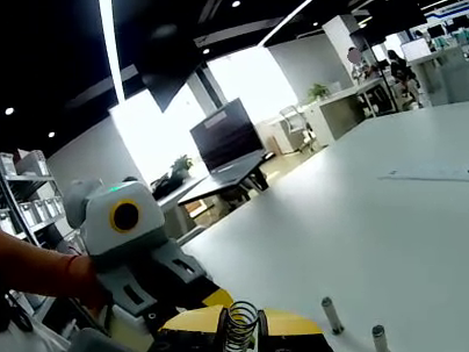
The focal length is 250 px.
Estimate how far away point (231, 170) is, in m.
1.006
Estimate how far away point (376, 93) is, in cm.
352.0
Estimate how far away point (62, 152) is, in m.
3.524
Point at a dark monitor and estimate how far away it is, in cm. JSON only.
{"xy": [225, 135], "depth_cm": 103.0}
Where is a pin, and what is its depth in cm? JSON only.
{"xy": [336, 324], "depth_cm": 24.0}
